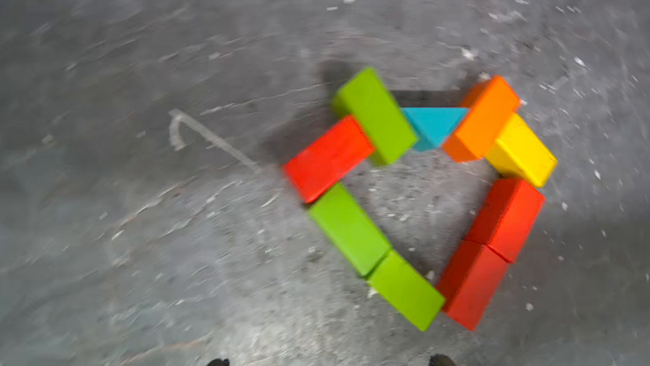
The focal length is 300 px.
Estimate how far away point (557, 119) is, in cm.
28.8
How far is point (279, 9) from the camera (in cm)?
22.1
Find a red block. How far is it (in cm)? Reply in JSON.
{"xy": [340, 149], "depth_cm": 20.6}
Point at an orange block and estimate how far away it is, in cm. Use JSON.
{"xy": [491, 100], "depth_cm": 23.4}
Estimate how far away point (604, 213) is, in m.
0.31
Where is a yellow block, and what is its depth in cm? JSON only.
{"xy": [518, 155], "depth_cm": 24.4}
